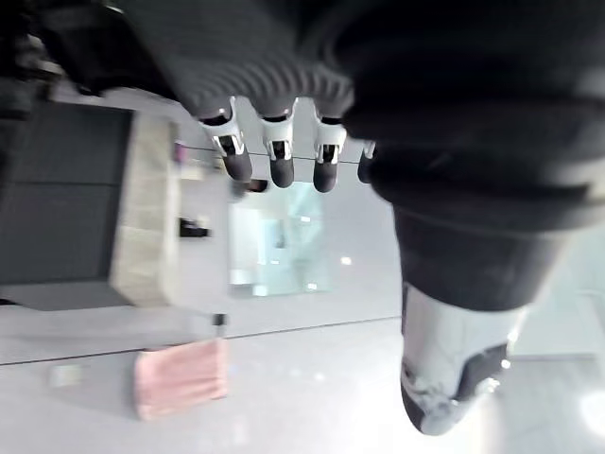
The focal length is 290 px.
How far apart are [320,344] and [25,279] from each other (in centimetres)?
114.8

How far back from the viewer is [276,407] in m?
1.274

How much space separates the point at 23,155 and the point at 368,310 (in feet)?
5.235

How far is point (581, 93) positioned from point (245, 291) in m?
1.472

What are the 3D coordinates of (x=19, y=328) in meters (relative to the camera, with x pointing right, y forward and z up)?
(-1.151, 1.125, -0.370)

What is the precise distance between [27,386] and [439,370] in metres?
1.559

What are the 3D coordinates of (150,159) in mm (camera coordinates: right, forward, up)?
(-609, 1100, 292)

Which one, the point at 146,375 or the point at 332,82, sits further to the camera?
the point at 146,375

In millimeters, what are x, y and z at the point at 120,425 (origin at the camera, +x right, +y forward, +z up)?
(-728, 1100, -731)

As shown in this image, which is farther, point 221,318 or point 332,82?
point 221,318

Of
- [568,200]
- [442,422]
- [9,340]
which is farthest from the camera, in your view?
[9,340]

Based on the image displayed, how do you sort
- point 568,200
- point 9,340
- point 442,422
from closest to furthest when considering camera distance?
1. point 568,200
2. point 442,422
3. point 9,340

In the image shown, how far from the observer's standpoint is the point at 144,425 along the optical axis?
3.681 ft

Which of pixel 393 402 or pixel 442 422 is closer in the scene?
pixel 442 422

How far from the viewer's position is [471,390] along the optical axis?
88mm

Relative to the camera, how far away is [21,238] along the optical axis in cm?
87.3

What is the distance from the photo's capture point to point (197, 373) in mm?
1210

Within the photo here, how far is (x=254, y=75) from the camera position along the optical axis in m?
0.069

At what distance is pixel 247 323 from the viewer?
138.2 centimetres

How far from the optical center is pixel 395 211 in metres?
0.072

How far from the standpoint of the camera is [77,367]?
1132 mm

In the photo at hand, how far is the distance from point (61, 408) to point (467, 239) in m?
1.536
